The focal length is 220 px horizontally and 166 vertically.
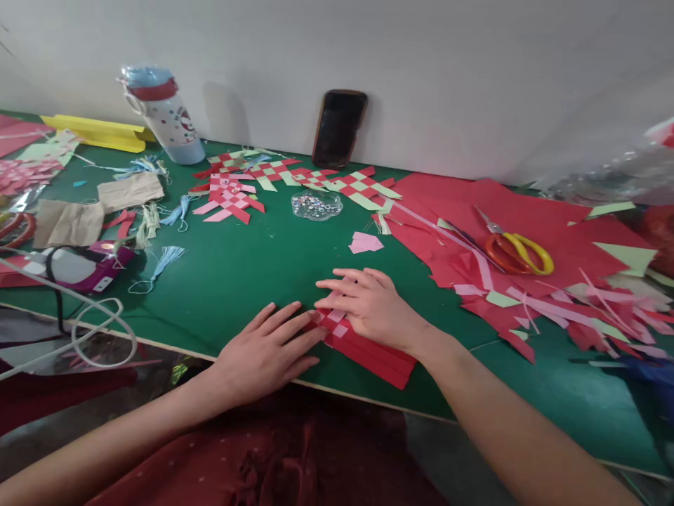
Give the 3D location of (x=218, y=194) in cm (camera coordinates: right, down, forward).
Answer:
(-24.0, -15.7, 40.5)

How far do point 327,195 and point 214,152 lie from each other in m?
0.33

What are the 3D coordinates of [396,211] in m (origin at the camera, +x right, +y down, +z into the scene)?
(0.111, -0.107, 0.461)

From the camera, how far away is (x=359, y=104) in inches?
15.94

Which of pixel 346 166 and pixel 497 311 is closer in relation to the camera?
pixel 497 311

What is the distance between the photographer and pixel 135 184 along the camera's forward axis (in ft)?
1.25

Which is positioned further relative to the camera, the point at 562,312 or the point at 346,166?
the point at 346,166

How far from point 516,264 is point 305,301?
14.08 inches

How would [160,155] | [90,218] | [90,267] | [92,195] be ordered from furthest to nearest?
[160,155]
[92,195]
[90,218]
[90,267]

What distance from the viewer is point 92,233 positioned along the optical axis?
0.31 meters

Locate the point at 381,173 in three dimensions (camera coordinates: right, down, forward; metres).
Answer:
(0.093, -0.234, 0.517)

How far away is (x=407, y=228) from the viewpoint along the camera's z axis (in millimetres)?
440

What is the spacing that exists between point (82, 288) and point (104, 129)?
50.0 centimetres

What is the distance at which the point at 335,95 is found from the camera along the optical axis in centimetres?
38.9

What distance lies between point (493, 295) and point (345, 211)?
0.29m

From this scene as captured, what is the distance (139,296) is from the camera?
27.9 centimetres

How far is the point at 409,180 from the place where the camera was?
1.711ft

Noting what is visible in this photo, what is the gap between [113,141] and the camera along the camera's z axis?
41.4cm

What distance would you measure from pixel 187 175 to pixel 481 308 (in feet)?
2.05

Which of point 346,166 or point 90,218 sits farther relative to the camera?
point 346,166

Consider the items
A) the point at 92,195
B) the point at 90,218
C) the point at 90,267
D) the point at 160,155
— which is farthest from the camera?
the point at 160,155

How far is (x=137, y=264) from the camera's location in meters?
0.30

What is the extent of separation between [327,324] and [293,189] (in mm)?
342
